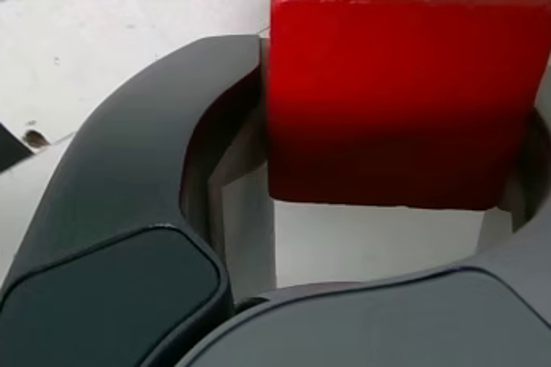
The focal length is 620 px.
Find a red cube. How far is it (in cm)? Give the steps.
Position in the image: (407, 41)
Opposite edges: (268, 48), (547, 61)
Span in the image = sqrt((547 - 268)^2 + (61 - 48)^2) = 279 px
Physical span ≈ 3.9 cm
Distance = focal length * physical span / span in the image = 620 * 3.9 / 279 = 8.7 cm
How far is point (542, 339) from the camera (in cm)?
5.7
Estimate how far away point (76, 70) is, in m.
0.21
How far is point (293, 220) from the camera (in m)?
0.24
